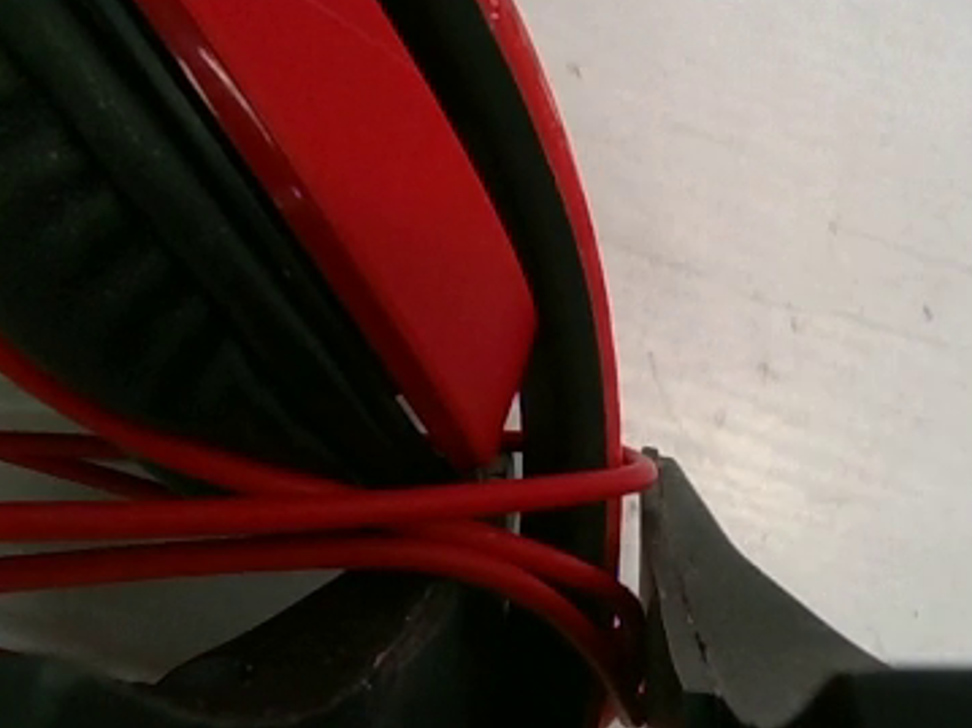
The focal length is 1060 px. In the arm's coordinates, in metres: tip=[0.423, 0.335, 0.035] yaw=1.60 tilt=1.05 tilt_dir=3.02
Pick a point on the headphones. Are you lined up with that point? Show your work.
Headphones: at (182, 117)
Where the gripper would land if it went straight down: (575, 483)
Error right in the picture ≈ -0.043 m
Error up in the picture ≈ 0.023 m
Picture right, in the arm's axes = (cos(yaw), sin(yaw)) = (cos(1.60), sin(1.60)) = (-0.029, 1.000)
Picture up, in the arm's axes = (-sin(yaw), cos(yaw)) = (-1.000, -0.029)
Move = error right × picture right + error up × picture up = -0.043 × (-0.029, 1.000) + 0.023 × (-1.000, -0.029) = (-0.022, -0.044) m
Goal = tip + move = (0.423, 0.335) + (-0.022, -0.044) = (0.401, 0.291) m
Distance to move = √((-0.022)² + (-0.044)²) = 0.049 m
Lined up (within 0.02 m)? 0.049 ≥ 0.02, so no
